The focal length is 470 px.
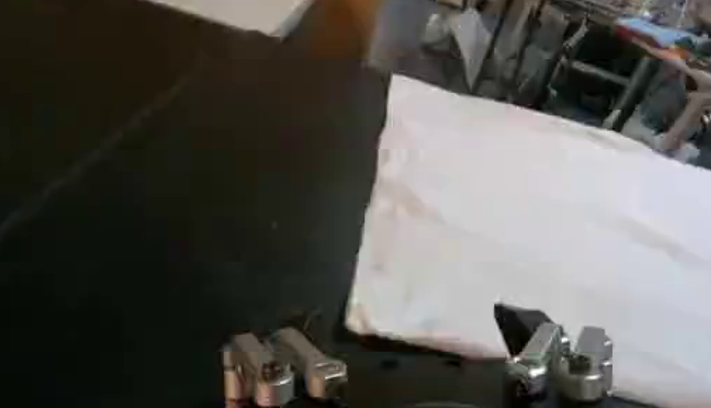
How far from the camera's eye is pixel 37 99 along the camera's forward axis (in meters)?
0.385

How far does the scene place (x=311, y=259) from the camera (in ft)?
1.017

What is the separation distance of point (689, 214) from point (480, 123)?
251mm

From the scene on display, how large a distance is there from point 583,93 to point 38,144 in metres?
4.284

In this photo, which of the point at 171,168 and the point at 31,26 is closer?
the point at 171,168

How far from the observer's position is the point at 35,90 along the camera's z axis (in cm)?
39.4

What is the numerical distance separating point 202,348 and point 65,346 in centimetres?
6.0

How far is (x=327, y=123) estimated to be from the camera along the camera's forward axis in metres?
0.473

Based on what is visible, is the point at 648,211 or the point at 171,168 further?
the point at 648,211

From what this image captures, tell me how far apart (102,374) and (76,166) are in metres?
0.170

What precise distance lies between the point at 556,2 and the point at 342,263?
8.410ft

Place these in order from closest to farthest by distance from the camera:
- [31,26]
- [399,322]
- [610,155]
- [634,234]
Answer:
[399,322]
[634,234]
[31,26]
[610,155]

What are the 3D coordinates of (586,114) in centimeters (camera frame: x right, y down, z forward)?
(184.6, -71.4, 358.1)

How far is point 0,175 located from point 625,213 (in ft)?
1.699

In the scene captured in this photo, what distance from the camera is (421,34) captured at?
168.05 inches

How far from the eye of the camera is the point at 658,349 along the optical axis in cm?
30.5

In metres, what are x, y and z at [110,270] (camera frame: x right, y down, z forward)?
(-0.135, 0.037, 0.266)

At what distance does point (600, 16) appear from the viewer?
6.898 ft

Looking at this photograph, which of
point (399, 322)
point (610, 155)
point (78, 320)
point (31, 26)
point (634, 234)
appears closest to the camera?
point (78, 320)

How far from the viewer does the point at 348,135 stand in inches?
18.15

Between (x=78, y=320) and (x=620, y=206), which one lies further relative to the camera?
(x=620, y=206)

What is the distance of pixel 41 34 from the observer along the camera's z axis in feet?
1.560

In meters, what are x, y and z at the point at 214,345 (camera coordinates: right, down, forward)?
(-0.071, 0.072, 0.243)
